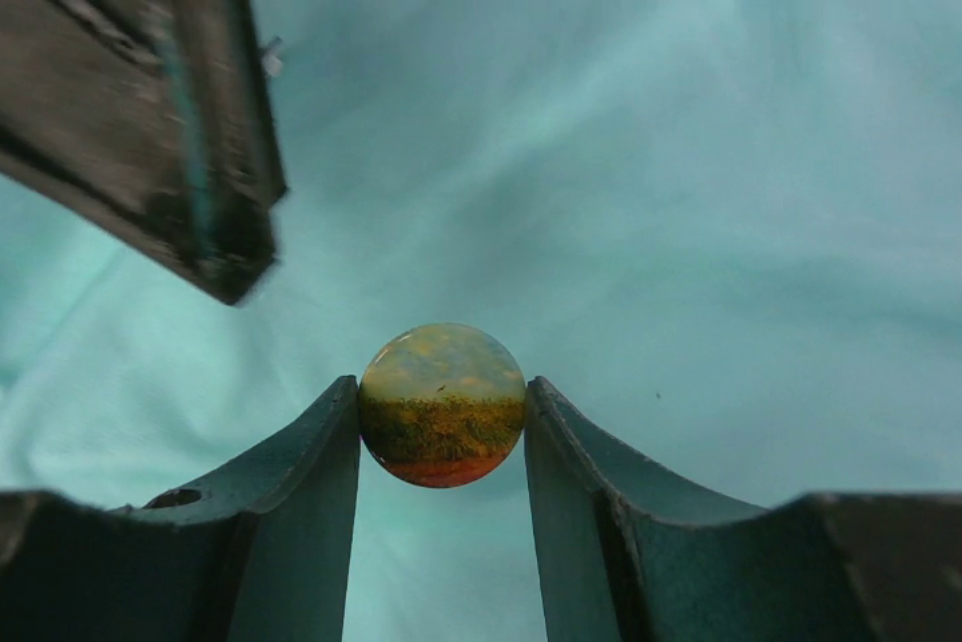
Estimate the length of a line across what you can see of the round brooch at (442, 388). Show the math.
Actual size ≈ 4.0 cm
Endpoints: (442, 323), (442, 487)
Apparent size = 487 - 323 = 164 px
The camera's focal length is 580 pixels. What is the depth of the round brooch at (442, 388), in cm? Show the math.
Depth = focal length × actual size / apparent size = 580 × 4.0 / 164 = 14.1 cm
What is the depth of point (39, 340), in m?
0.211
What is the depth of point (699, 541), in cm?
4.5
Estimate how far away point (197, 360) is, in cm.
20.2
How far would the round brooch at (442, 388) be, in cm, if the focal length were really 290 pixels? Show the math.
Depth = focal length × actual size / apparent size = 290 × 4.0 / 164 = 7.1 cm
